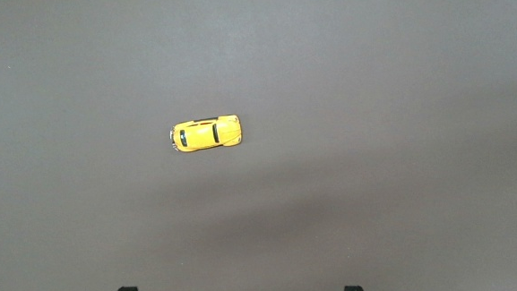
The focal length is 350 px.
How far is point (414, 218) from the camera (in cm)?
59.4
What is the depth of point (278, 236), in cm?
59.2
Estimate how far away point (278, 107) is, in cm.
55.2
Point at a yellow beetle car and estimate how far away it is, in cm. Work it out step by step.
Position in the image: (196, 134)
Edge pixels: (170, 138), (240, 128)
Apparent size = √((240 - 170)² + (138 - 128)²) = 71 px
Actual size ≈ 11.0 cm
Depth = focal length · actual size / apparent size = 350 · 11.0 / 71 = 54.2 cm
